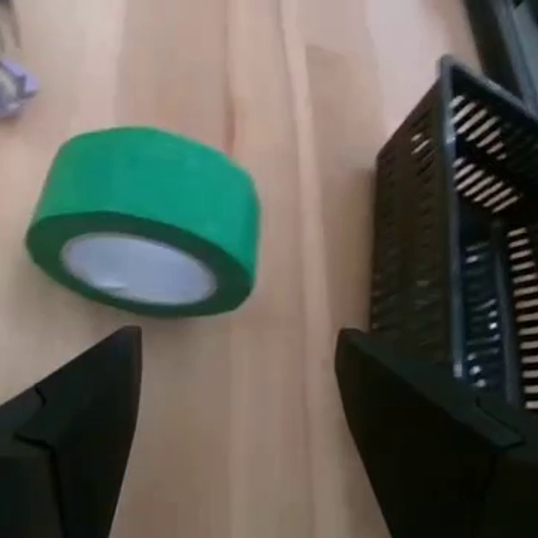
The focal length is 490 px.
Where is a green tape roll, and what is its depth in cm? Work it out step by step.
Pixel: (144, 232)
Edges: (43, 190), (256, 254)
Size in the image = √((256 − 43)² + (254 − 190)²) = 222 px
Real size ≈ 5.7 cm
Distance from the camera = focal length × real size / size in the image = 490 × 5.7 / 222 = 12.6 cm
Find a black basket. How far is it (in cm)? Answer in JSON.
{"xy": [508, 293], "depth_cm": 23.9}
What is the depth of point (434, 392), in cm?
7.3
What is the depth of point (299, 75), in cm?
23.7
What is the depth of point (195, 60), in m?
0.210
